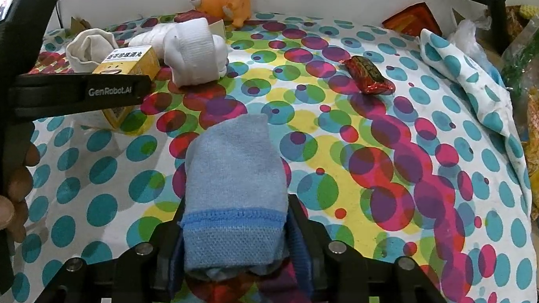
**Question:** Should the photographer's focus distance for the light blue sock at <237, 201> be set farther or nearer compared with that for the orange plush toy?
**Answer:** nearer

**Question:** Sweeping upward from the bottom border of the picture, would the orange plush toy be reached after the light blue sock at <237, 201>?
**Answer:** yes

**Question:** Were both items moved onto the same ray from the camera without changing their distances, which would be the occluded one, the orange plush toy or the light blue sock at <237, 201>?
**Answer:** the orange plush toy

